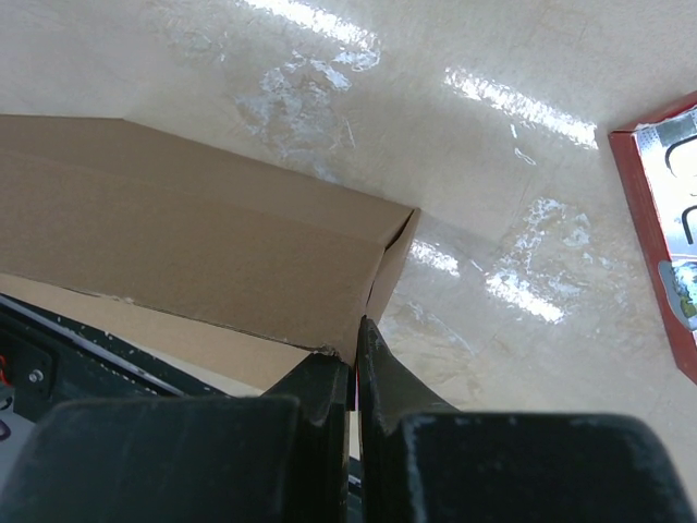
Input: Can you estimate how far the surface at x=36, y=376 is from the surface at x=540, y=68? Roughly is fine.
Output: It's about 57 cm.
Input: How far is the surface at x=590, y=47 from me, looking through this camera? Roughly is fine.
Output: Roughly 26 cm from the viewpoint.
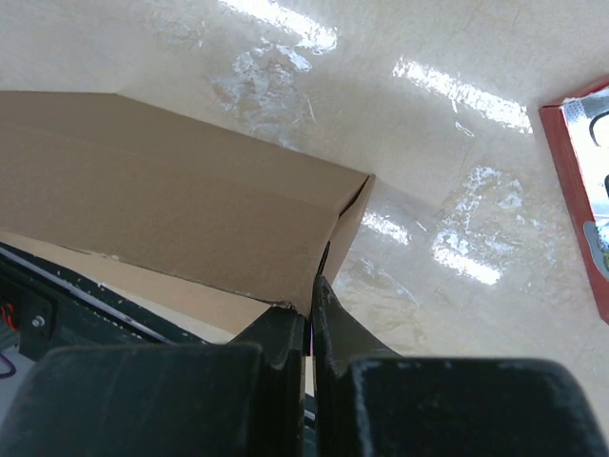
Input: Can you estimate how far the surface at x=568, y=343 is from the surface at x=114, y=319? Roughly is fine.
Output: It's about 48 cm.
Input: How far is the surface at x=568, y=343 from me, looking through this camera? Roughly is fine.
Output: Roughly 32 cm from the viewpoint.
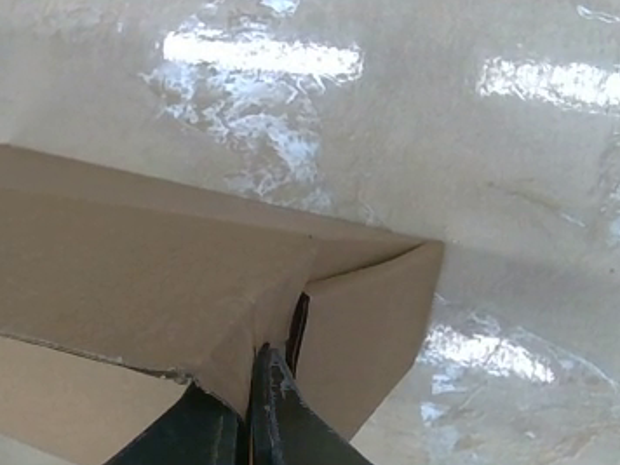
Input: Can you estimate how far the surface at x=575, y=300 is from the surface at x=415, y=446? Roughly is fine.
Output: It's about 10 cm.
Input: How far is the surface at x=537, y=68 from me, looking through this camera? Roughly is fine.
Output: Roughly 31 cm from the viewpoint.
